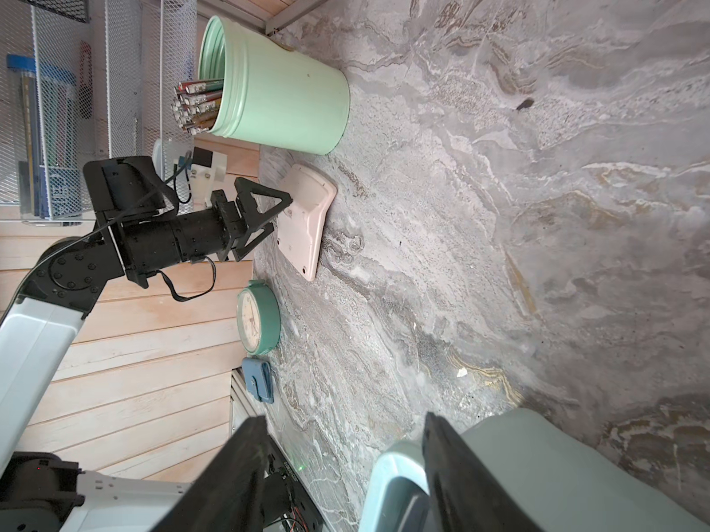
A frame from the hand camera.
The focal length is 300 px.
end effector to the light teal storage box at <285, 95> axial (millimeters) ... 309
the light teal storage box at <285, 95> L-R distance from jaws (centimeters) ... left: 7
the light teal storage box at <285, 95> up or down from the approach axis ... up
